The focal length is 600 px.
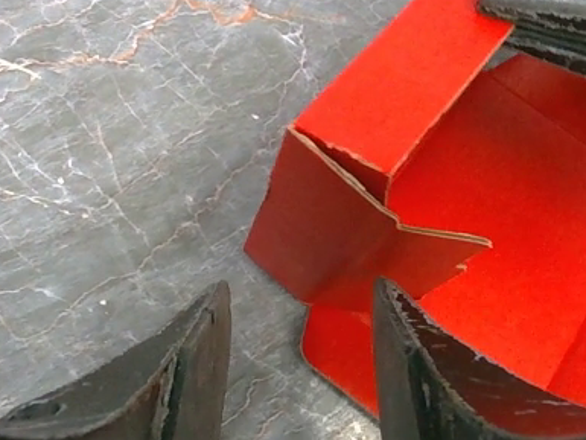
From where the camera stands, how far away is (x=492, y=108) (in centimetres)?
23.0

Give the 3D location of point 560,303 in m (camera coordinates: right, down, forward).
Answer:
(0.092, 0.029, 0.202)

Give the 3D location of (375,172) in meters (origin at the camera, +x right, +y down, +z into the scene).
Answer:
(0.016, -0.009, 0.115)

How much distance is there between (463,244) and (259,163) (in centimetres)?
8.9

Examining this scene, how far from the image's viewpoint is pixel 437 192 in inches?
8.33

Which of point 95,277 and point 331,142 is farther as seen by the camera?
point 95,277

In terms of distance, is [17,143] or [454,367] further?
[17,143]

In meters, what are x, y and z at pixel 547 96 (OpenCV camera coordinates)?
(0.102, -0.049, 0.235)

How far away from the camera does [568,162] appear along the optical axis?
0.225 meters

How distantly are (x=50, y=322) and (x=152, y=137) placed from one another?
68 millimetres

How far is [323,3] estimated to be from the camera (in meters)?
0.238

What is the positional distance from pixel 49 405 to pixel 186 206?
0.122 meters

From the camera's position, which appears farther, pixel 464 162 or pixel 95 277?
pixel 464 162

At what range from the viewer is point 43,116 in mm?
201

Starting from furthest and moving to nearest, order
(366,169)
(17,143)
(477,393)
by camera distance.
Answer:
(17,143)
(366,169)
(477,393)

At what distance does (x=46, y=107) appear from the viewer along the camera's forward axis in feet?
0.665

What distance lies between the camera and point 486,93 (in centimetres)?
23.2

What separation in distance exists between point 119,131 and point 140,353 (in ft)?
0.393

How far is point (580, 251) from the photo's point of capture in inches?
8.28

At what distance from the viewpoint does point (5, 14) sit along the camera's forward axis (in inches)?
8.43

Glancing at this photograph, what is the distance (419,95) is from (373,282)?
56mm

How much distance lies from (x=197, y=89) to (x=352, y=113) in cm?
10.7

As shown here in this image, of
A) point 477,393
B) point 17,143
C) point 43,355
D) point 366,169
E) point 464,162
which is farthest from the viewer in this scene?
point 464,162
